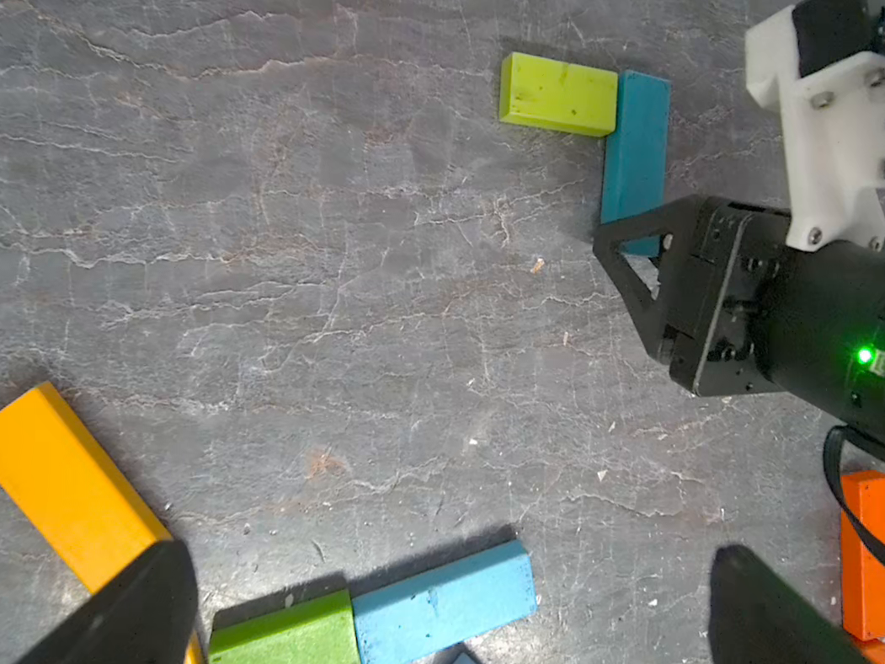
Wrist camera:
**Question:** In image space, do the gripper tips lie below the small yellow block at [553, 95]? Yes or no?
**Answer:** Yes.

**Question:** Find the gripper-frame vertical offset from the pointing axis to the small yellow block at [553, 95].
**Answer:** It's 0.028 metres up in the gripper's frame.

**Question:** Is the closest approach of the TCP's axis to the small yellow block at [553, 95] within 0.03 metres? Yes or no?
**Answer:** no

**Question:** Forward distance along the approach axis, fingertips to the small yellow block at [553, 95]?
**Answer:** About 0.225 metres along the axis.

